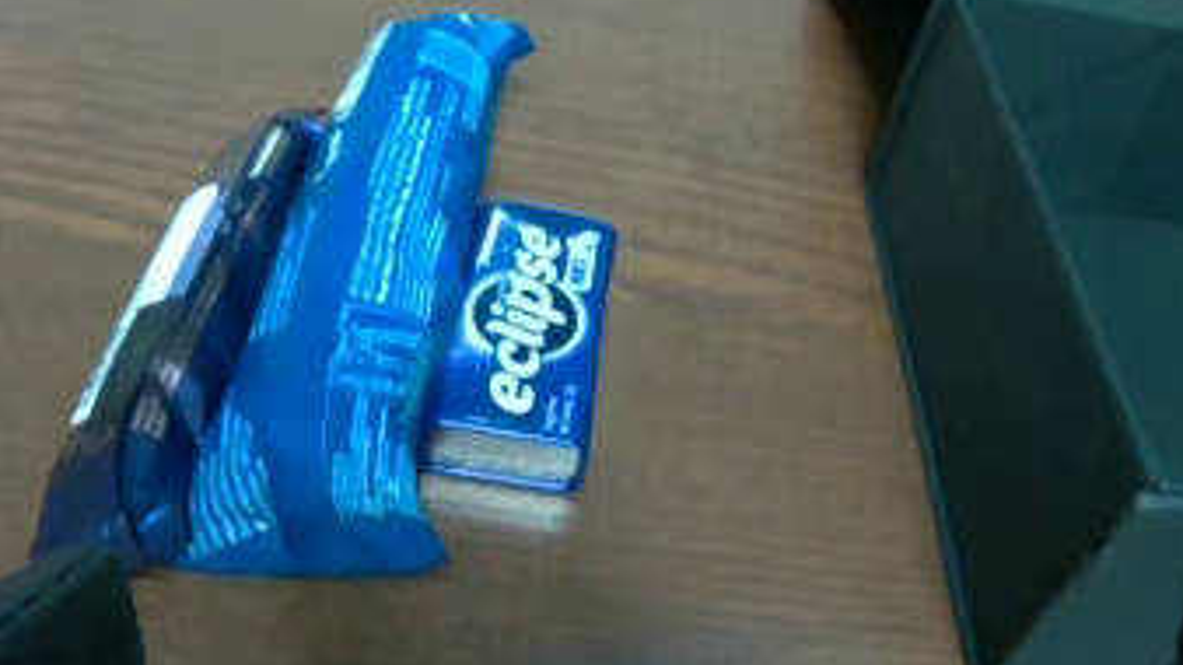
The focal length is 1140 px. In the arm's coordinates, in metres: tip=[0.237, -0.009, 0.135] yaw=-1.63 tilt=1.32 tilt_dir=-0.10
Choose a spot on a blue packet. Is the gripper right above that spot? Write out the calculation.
Blue packet: pixel (309, 470)
Spot straight below the gripper: below the picture
Gap right in the picture ≈ -0.049 m
Gap up in the picture ≈ 0.092 m
Picture right, in the arm's axes = (cos(yaw), sin(yaw)) = (cos(-1.63), sin(-1.63)) = (-0.059, -0.998)
Picture up, in the arm's axes = (-sin(yaw), cos(yaw)) = (0.998, -0.059)
Move = gap right * picture right + gap up * picture up = -0.049 * (-0.059, -0.998) + 0.092 * (0.998, -0.059) = (0.095, 0.043) m
New position = tip + move = (0.237, -0.009) + (0.095, 0.043) = (0.332, 0.034) m
Distance to move = sqrt(0.095^2 + 0.043^2) = 0.104 m
Lined up (within 0.02 m)? 0.104 >= 0.02, so no
